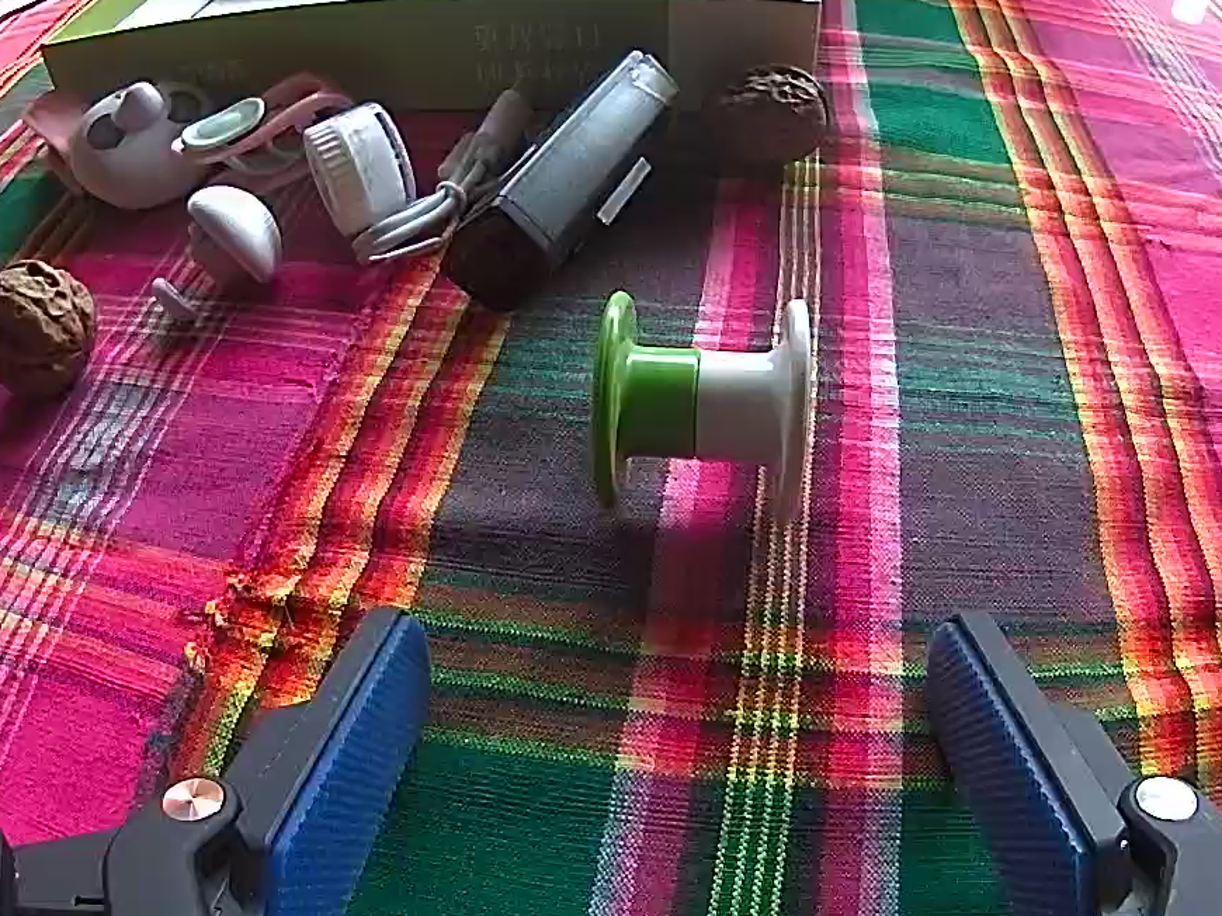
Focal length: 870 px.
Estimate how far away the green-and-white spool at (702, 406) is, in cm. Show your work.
True span ≈ 3.2 cm
Edge pixels: (589, 402), (814, 411)
Span in pixels = √((814 − 589)² + (411 − 402)²) = 225 px
Depth = focal length × true span ÷ span in pixels = 870 × 3.2 ÷ 225 = 12.4 cm
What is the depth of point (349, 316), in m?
0.172
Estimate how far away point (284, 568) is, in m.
0.132
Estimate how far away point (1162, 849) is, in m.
0.062
